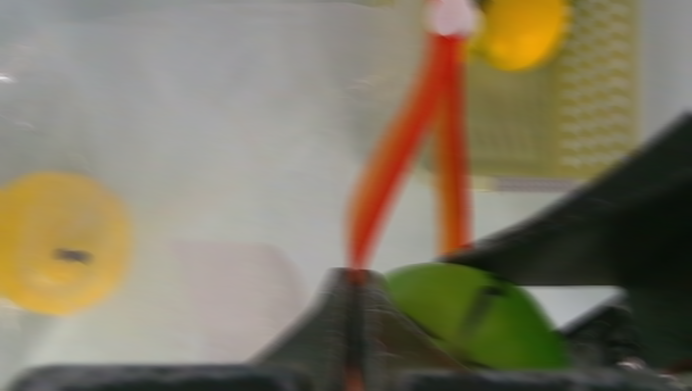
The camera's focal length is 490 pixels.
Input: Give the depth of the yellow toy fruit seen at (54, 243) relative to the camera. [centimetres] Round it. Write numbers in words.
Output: Twenty-nine centimetres.
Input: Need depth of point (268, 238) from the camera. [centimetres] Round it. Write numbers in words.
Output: Thirty-five centimetres.
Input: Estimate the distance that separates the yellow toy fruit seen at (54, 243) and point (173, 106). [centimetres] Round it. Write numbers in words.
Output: Eleven centimetres.
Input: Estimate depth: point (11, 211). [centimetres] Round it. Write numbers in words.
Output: Twenty-eight centimetres.
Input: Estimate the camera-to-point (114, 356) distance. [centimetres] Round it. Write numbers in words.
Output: Thirty-one centimetres.
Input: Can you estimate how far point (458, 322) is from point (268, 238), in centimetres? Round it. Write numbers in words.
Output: Twenty-three centimetres.
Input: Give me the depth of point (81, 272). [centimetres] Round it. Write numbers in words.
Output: Thirty centimetres.
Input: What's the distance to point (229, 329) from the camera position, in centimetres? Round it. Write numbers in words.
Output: Thirty-four centimetres.
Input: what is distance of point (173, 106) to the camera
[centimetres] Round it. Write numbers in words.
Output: Thirty-three centimetres.
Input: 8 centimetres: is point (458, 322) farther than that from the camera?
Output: Yes.
